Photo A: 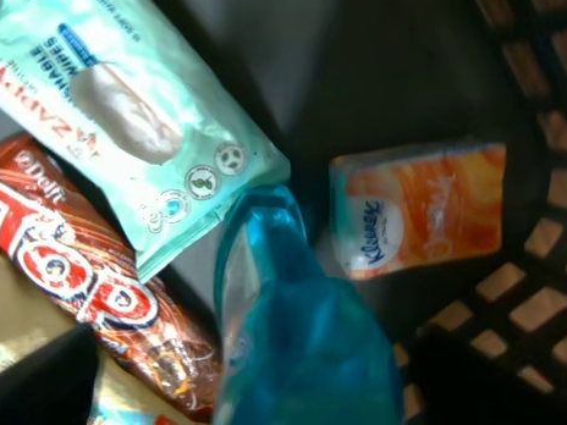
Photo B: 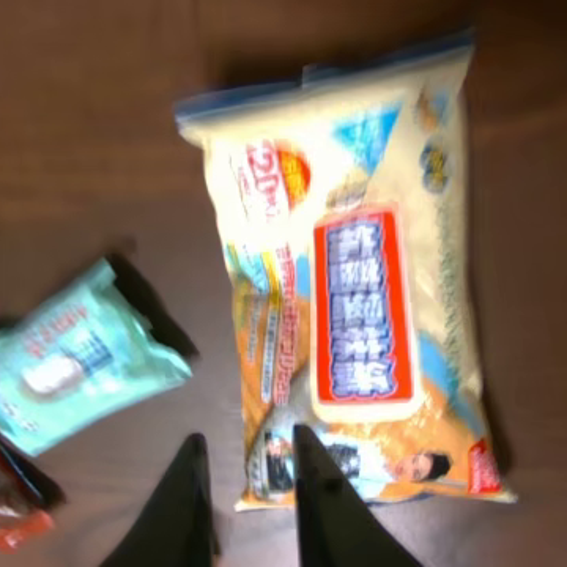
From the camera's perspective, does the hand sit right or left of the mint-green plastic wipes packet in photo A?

right

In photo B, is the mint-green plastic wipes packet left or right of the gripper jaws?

left

